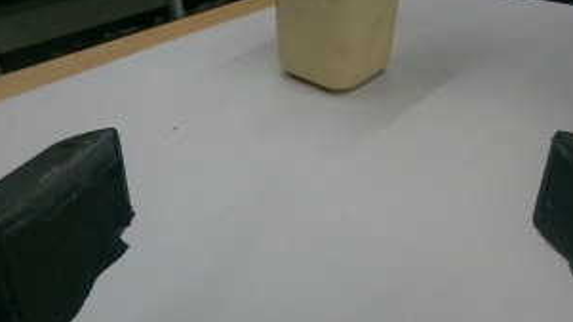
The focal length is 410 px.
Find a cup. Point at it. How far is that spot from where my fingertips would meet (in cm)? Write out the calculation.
Where the fingertips would meet: at (339, 167), depth: about 11.2 cm
Cup: at (339, 12), depth: about 30.5 cm
Ahead = object depth - fingertip depth = 30.5 - 11.2 = 19.3 cm
Right of the fingertips: about 1.7 cm
Down from the fingertips: about -11.1 cm
Straight-line distance = sqrt(ahead^2 + right^2 + down^2) = sqrt(19.3^2 + 1.7^2 + (-11.1)^2) = 22.3 cm
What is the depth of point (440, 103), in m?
0.341
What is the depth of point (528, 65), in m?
0.397
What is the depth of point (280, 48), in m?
0.358
